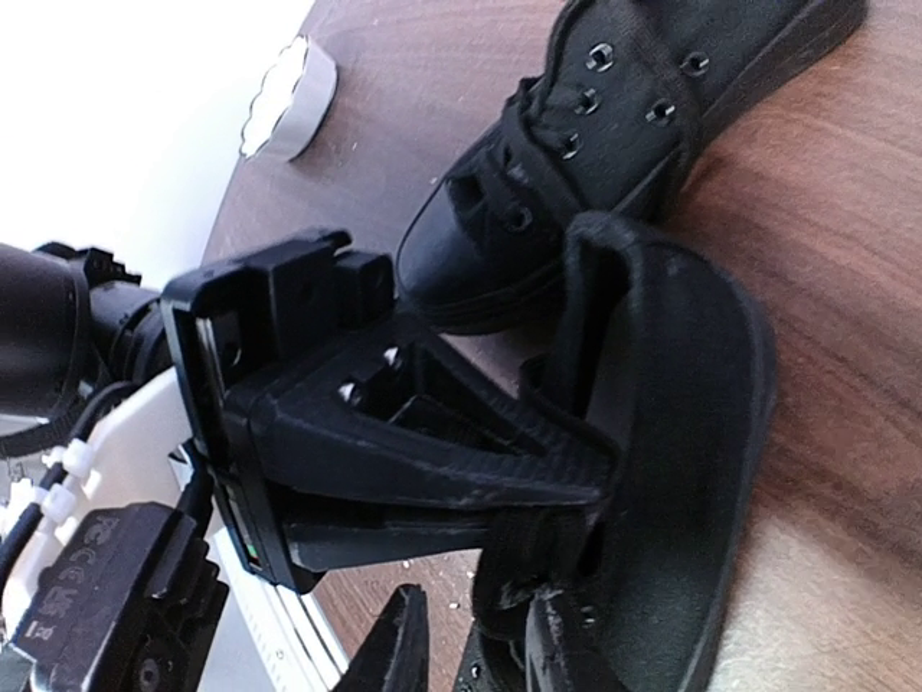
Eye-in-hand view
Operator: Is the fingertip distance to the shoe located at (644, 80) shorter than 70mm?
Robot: nope
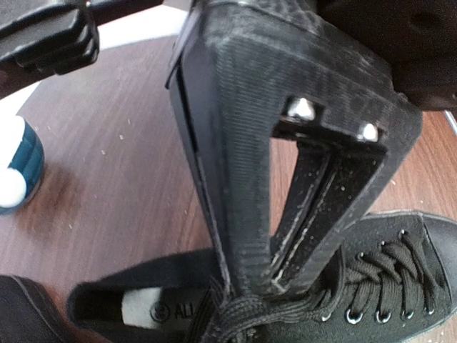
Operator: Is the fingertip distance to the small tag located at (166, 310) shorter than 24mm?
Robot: nope
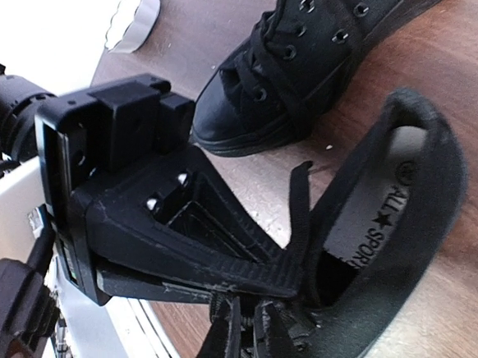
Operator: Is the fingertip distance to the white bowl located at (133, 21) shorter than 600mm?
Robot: yep
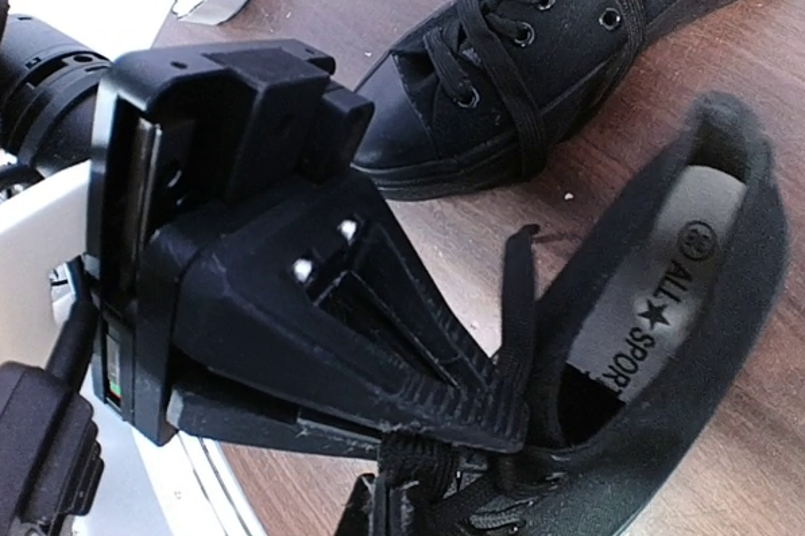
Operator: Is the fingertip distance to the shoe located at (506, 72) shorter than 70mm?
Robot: nope
